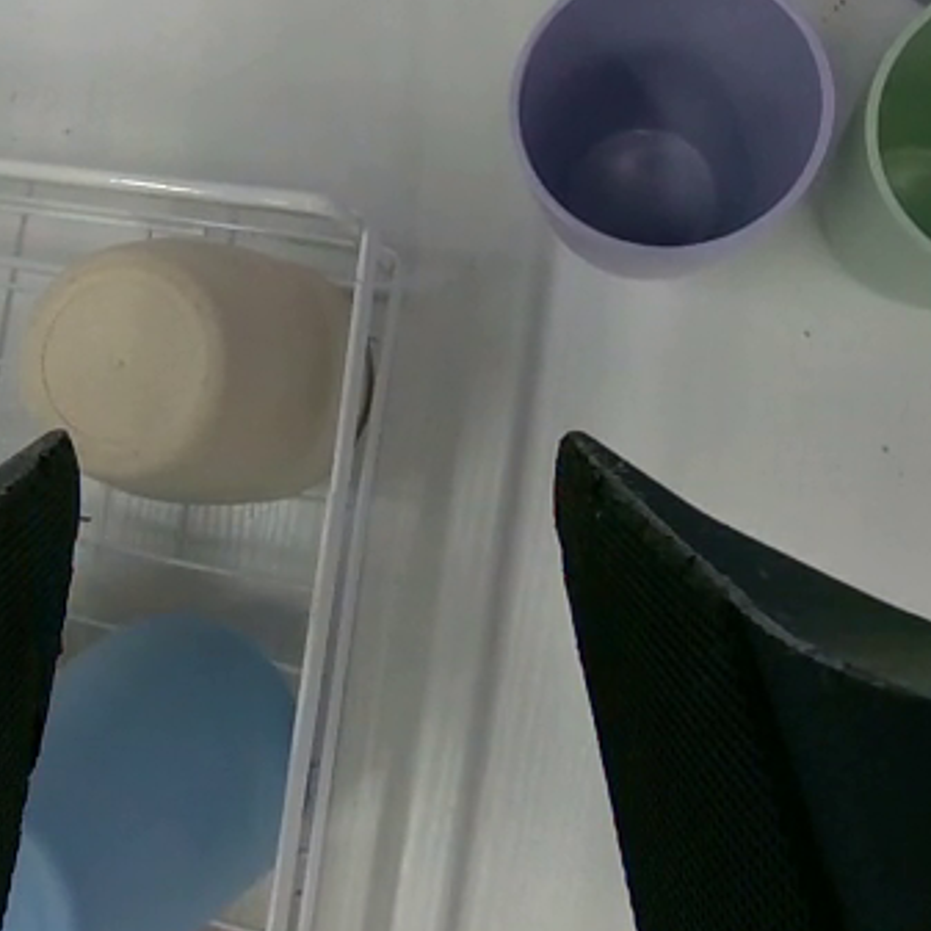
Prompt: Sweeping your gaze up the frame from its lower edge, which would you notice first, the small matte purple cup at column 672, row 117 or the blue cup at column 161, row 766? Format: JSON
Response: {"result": "the blue cup"}

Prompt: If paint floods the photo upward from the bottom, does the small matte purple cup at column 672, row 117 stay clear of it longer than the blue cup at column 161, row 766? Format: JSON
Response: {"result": "yes"}

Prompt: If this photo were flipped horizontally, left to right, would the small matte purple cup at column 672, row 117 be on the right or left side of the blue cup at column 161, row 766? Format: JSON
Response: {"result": "left"}

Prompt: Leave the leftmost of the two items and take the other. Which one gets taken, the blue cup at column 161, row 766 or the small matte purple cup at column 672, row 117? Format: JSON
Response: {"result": "the small matte purple cup"}

